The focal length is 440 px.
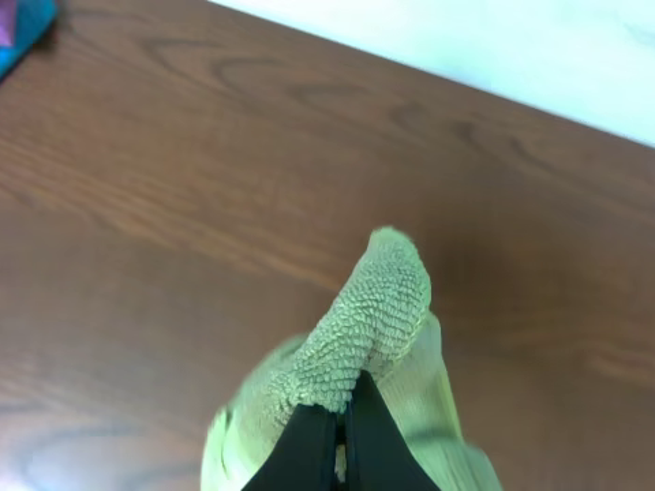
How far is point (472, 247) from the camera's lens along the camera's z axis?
535mm

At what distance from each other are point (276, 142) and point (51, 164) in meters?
0.251

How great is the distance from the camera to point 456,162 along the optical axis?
0.574 metres

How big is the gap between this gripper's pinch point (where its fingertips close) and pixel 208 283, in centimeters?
39.8

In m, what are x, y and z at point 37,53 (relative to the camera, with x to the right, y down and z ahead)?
(-0.351, -0.232, 0.536)

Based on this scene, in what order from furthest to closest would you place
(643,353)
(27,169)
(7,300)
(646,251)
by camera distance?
(646,251)
(643,353)
(27,169)
(7,300)

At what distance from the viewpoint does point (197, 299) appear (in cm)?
46.4

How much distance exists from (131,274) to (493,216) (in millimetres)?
428

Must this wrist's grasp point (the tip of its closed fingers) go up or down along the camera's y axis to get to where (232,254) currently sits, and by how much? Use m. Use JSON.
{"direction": "up", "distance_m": 0.025}

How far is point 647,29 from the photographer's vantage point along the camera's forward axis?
1.624ft

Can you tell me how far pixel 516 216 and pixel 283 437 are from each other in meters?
0.557

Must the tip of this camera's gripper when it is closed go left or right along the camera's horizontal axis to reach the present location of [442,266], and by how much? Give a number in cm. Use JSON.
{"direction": "right", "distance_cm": 13.5}

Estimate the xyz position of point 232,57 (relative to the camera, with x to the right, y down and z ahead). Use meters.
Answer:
(-0.123, -0.245, 0.578)

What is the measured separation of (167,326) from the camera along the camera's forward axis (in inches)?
17.72

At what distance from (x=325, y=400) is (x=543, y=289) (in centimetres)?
52.3

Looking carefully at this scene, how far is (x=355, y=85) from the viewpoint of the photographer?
1.947 feet

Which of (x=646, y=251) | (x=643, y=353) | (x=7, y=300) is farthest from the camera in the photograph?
(x=646, y=251)

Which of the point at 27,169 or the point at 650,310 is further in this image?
the point at 650,310

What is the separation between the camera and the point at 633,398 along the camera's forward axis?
498 millimetres

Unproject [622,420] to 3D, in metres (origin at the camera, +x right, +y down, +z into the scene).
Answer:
(0.332, 0.197, 0.488)

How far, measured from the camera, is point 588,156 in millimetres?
613

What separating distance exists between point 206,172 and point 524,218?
39.8 centimetres

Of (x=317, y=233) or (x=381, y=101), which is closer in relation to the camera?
(x=317, y=233)

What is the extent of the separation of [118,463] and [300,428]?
1.377 ft

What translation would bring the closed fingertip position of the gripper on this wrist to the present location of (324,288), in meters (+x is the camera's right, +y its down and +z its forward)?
(-0.005, 0.013, 0.394)

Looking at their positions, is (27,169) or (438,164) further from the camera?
(438,164)

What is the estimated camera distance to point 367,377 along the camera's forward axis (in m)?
0.089
